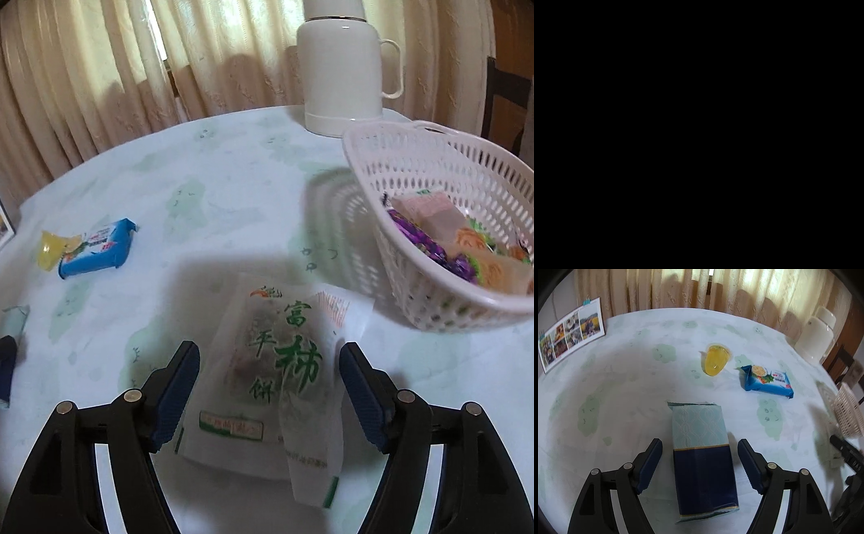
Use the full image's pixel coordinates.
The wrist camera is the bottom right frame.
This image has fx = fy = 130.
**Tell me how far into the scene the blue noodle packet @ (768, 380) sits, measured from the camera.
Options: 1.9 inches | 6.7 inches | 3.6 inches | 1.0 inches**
6.7 inches

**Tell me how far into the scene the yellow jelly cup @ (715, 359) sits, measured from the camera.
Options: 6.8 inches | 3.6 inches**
6.8 inches

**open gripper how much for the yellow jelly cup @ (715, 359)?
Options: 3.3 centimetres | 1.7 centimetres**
3.3 centimetres

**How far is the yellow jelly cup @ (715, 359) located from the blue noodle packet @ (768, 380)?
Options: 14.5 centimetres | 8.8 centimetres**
8.8 centimetres

